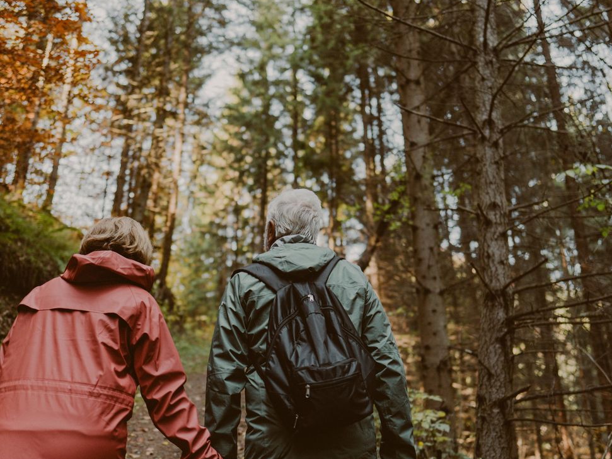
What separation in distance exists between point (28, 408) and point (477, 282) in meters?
9.13

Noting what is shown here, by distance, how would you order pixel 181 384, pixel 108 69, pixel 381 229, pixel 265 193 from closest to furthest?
pixel 181 384
pixel 381 229
pixel 108 69
pixel 265 193

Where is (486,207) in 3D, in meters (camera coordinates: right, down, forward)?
(1.57, -0.19, 4.26)

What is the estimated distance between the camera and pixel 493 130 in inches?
170

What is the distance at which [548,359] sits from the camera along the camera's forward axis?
11.9 m

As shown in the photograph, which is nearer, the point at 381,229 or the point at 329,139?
the point at 381,229

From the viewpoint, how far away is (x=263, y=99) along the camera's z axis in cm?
2084

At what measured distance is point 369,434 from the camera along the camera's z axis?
2496 mm

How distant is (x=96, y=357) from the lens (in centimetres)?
213

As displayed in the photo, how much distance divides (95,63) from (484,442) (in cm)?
777

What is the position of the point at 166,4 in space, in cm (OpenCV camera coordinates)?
(-483, -777, 1623)

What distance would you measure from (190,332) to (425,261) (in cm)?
1406

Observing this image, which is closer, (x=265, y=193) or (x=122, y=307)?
(x=122, y=307)

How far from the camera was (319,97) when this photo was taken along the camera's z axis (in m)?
16.4

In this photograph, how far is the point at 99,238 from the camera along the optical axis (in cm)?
252

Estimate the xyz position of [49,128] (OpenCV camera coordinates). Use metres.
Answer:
(-4.99, -1.97, 9.03)

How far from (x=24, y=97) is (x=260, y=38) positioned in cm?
1647

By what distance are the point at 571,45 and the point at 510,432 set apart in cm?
914

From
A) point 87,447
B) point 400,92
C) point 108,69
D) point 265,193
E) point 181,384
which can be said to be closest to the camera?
point 87,447

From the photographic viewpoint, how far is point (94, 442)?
6.46 feet

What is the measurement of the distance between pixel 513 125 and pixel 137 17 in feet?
49.9

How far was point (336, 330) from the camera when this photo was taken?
2.42 metres

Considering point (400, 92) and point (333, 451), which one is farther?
point (400, 92)
